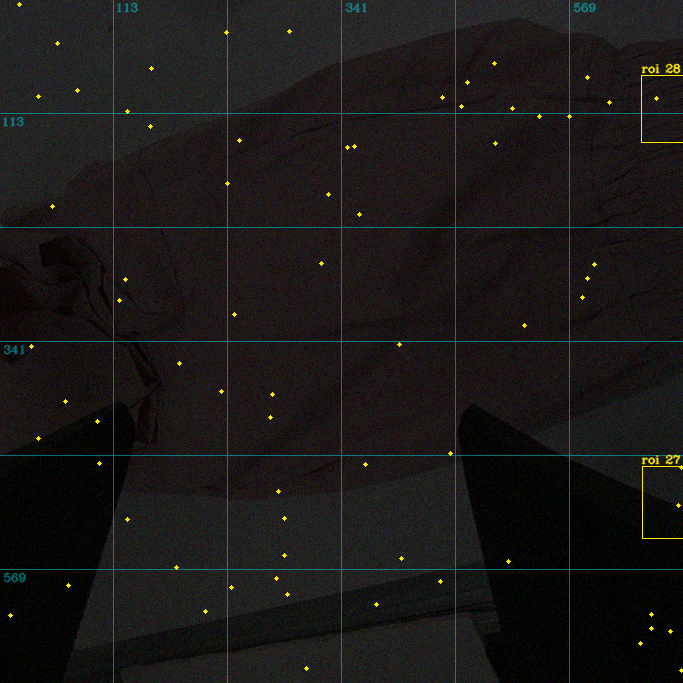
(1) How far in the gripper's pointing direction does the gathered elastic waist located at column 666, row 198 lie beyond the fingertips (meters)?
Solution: 0.136 meters
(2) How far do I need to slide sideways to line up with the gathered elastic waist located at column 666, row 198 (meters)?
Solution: Right: 0.168 meters
